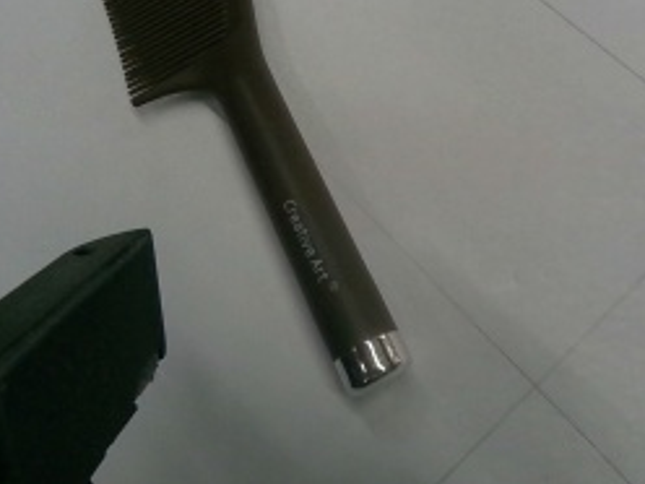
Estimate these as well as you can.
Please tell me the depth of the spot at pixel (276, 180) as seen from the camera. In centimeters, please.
16.1 centimeters
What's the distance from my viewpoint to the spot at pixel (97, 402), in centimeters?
7.7 centimeters
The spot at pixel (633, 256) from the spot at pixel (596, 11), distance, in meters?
0.082 meters
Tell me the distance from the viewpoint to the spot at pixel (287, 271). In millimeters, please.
173 millimeters
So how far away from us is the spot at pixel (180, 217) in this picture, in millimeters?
183 millimeters
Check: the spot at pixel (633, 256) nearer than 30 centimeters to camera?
yes
